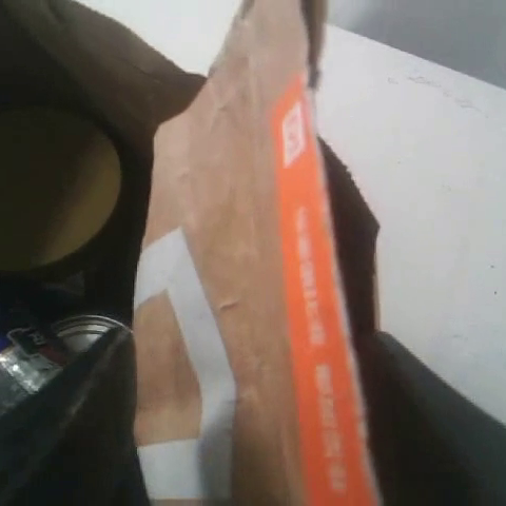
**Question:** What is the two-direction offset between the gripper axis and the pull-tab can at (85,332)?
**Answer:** left by 8.2 cm, down by 7.3 cm

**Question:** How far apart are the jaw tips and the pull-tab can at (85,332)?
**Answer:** 17.5 cm

